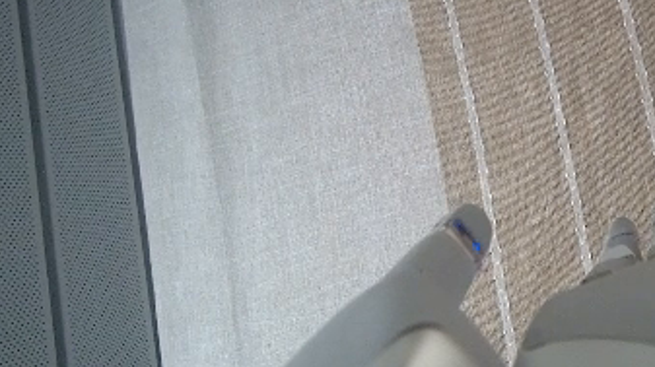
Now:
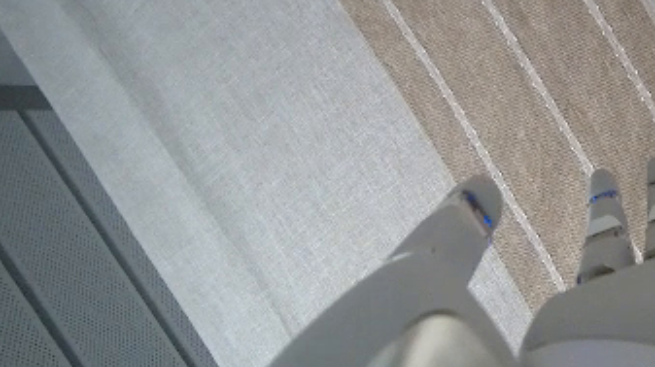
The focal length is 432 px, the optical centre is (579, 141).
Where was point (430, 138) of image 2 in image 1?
[445, 183]
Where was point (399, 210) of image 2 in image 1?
[387, 240]
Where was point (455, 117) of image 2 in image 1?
[477, 173]
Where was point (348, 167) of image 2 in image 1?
[356, 176]
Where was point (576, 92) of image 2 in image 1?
[606, 201]
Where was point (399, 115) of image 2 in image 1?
[424, 147]
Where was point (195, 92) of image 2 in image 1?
[248, 41]
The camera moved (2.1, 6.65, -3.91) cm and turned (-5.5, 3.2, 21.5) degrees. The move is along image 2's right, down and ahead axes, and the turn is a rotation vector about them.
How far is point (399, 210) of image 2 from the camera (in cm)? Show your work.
Same point in image 1: (387, 240)
Lens distortion: small, but non-square pixels can throw off triangulation
Depth ≈ 59.9 cm
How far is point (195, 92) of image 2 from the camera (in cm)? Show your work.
Same point in image 1: (248, 41)
Lens distortion: small, but non-square pixels can throw off triangulation
Depth ≈ 61.8 cm
